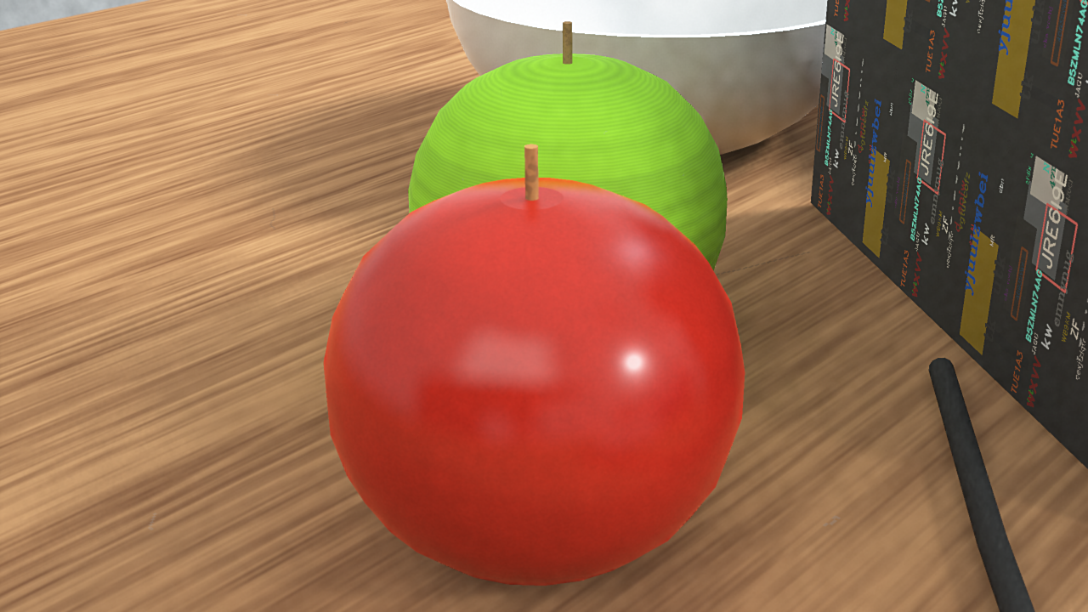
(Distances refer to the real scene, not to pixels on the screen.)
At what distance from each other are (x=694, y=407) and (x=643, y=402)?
0.47 inches

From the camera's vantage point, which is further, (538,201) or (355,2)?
(355,2)

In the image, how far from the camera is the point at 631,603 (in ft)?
0.872

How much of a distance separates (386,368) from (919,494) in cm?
13.1

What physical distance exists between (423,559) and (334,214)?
0.647 ft

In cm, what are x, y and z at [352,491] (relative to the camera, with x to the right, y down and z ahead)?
(-4.3, 4.2, 30.2)

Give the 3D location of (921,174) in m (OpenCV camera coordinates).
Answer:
(0.105, -0.036, 0.373)

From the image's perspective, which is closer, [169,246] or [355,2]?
[169,246]

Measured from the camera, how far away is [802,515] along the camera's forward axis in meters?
0.292

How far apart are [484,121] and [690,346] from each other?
105 mm

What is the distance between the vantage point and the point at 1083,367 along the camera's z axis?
304 millimetres

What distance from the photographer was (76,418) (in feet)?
1.090

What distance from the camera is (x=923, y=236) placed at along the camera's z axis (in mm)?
376

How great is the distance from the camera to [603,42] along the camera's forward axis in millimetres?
435

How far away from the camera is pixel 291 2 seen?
731mm

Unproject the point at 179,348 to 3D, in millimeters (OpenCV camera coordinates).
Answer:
(-99, 11, 366)

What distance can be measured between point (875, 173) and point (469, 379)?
21.2cm

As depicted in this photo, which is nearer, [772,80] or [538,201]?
[538,201]

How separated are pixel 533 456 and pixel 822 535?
3.37 inches

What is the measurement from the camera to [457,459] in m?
0.232

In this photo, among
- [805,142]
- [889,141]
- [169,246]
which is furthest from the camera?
[805,142]

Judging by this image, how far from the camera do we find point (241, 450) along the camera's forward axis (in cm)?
31.8

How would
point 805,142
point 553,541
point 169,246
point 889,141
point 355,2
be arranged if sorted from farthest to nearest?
1. point 355,2
2. point 805,142
3. point 169,246
4. point 889,141
5. point 553,541
